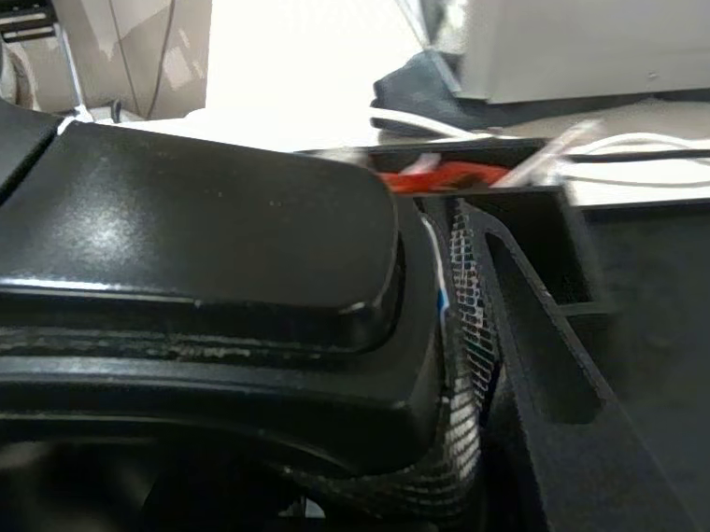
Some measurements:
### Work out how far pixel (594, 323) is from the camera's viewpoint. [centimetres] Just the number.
31.8

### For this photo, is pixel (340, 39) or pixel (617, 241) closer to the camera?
pixel (617, 241)

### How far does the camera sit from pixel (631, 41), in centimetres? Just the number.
52.2

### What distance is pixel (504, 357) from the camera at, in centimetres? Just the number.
8.0

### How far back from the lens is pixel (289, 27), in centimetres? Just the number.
71.7

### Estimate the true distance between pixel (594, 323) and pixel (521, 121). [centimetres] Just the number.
28.9

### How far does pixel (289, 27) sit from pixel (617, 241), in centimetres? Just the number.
47.1

